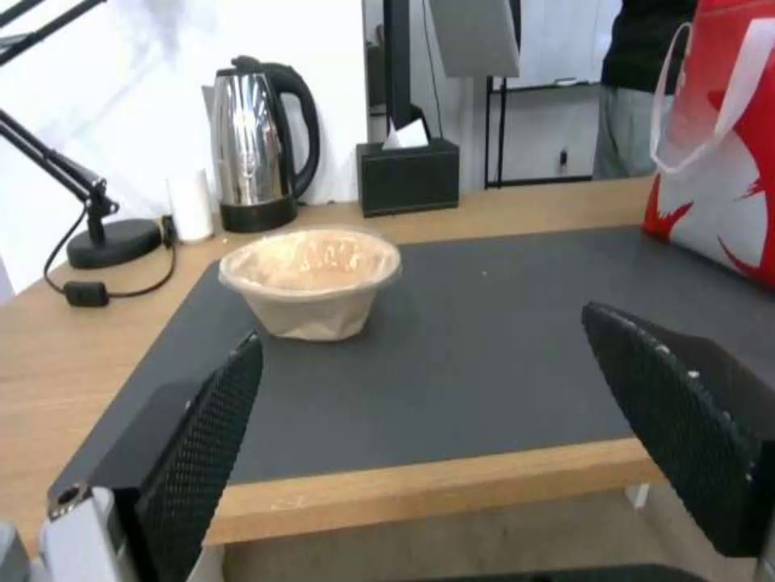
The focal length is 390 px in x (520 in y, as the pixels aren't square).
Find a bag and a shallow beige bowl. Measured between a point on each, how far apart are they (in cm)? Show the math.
Bag: pixel (711, 203), depth ≈ 50.4 cm
Shallow beige bowl: pixel (291, 267), depth ≈ 48.3 cm
Gap across the image ≈ 54.2 cm
Depth gap = 50.4 - 48.3 = 2.1 cm
Distance = √(gap across the image² + depth gap²) = √(54.2² + 2.1²) = 54.2 cm
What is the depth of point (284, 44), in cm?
78.0
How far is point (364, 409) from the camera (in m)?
0.344
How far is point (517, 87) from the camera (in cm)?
289.5
